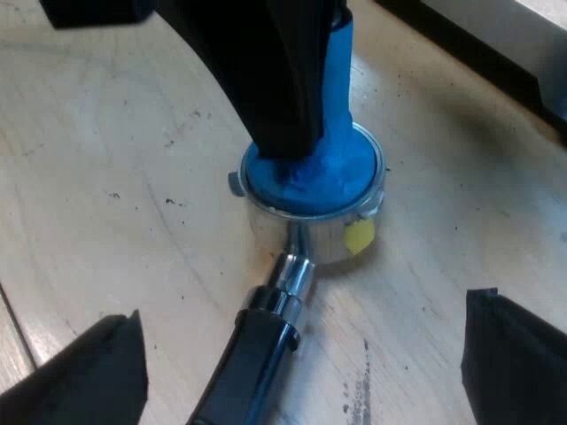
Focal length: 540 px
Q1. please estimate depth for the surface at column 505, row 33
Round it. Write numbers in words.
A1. Twenty-six centimetres.

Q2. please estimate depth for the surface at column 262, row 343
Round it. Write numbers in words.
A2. Nineteen centimetres.

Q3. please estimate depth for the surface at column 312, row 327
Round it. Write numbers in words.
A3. Twenty-two centimetres.

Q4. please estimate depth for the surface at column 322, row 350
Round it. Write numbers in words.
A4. Twenty-two centimetres.

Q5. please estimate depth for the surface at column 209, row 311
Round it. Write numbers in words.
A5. Twenty-three centimetres.

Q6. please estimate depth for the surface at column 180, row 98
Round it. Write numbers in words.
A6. Thirty centimetres.

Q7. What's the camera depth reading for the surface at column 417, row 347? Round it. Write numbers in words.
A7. Twenty-one centimetres.

